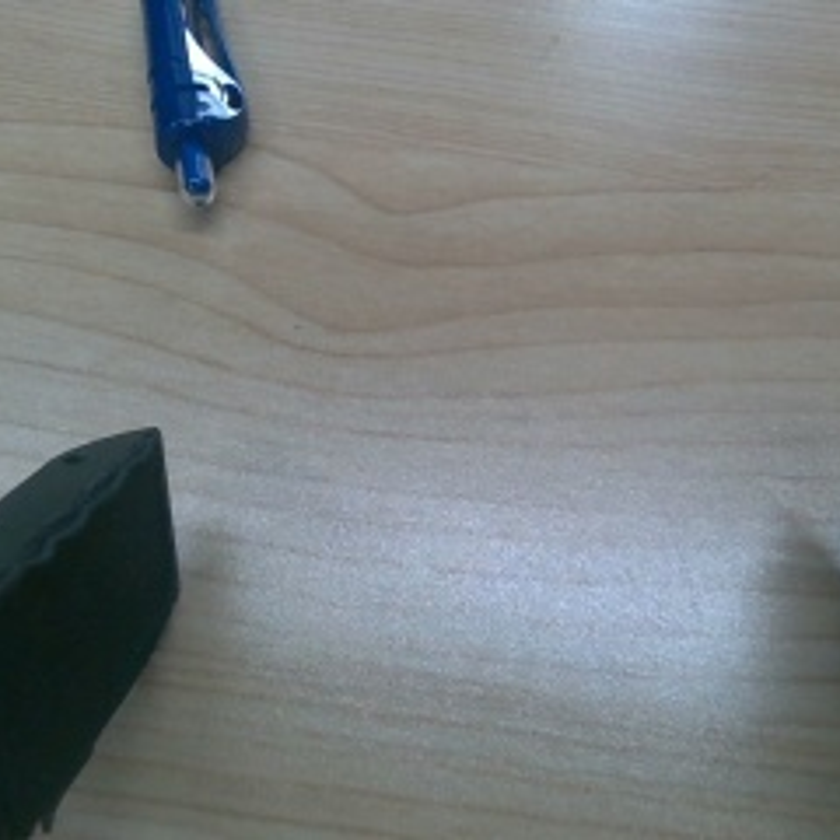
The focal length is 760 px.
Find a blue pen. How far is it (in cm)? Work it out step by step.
Location: (197, 103)
Edge pixels: (151, 105), (242, 97)
Apparent size = sqrt((242 - 151)^2 + (105 - 97)^2) = 91 px
Actual size: about 1.6 cm
Distance = focal length * actual size / apparent size = 760 * 1.6 / 91 = 13.4 cm
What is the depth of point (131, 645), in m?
0.074
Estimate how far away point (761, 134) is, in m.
0.137
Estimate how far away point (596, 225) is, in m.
0.128
